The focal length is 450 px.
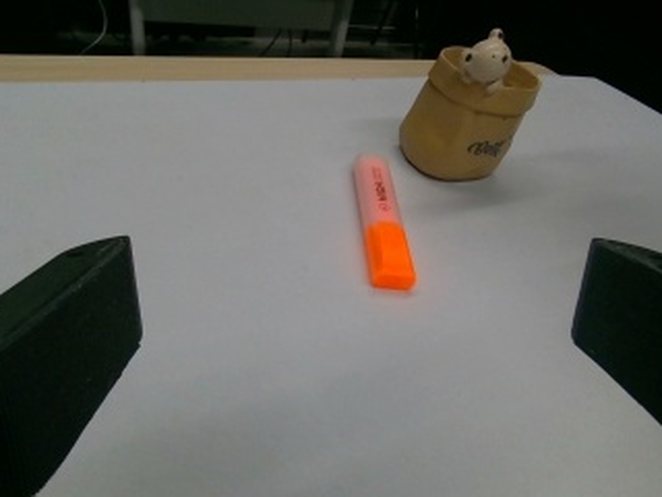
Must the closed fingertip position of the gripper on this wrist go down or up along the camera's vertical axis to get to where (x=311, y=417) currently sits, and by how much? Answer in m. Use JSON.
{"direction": "down", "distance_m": 0.069}

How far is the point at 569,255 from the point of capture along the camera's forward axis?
30.8 cm

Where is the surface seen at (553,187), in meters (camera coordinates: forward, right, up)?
(0.373, 0.185, 0.051)

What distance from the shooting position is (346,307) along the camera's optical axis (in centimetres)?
23.5

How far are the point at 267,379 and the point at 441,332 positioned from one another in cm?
9.6

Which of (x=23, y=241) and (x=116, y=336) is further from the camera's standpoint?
(x=23, y=241)

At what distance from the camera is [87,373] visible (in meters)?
0.072

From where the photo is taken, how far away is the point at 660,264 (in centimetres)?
7.8

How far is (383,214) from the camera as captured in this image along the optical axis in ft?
0.905

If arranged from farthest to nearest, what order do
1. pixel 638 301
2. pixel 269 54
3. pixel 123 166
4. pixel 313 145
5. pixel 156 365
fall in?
pixel 269 54 → pixel 313 145 → pixel 123 166 → pixel 156 365 → pixel 638 301

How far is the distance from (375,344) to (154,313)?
10.7cm

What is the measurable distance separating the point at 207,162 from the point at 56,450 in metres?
0.258

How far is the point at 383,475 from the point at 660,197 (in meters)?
0.375

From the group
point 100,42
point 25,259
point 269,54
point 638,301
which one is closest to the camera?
point 638,301

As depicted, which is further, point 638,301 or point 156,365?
point 156,365

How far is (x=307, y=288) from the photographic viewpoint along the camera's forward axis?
23.9cm

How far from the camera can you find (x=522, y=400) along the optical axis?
0.705ft

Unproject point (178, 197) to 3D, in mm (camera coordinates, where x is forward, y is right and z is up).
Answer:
(271, -92, 31)

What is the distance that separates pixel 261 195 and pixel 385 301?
0.107 metres

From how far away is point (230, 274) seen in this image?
23.6 centimetres

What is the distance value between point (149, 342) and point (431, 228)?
7.34 inches

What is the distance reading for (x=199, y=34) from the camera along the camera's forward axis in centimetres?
191.8

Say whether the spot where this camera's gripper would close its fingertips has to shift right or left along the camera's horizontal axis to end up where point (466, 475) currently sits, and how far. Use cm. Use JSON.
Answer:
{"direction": "right", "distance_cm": 4.6}

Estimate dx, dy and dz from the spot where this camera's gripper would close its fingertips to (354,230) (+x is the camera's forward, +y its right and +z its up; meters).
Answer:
(0.170, 0.006, 0.013)

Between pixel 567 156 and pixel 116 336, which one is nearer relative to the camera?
pixel 116 336

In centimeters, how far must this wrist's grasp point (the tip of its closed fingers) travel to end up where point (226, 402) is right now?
10.9

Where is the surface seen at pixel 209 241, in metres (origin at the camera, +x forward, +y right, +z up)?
(0.250, -0.067, 0.004)
